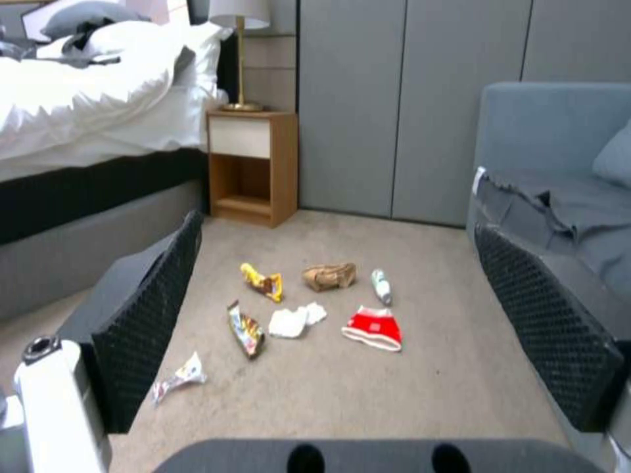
Input: What's the z-distance of the spot at x=601, y=48 from the camera? Round it.
Output: ~1.4m
Input: Please verify whether the lens is less than 1.3m from the spot at x=349, y=366. True or false?
Output: true
Input: does the spot at x=427, y=335 sit further than 0.54m away from the lens
True or false?
Output: true
Input: In terms of distance to the camera, which is greater: the spot at x=375, y=70 or the spot at x=33, y=115?
Output: the spot at x=375, y=70
Input: What's the camera's distance to the spot at x=348, y=203? Round it.
Output: ~1.9m
Input: Find the distance between the spot at x=413, y=129 and the camera. Round it.
Output: ~1.7m
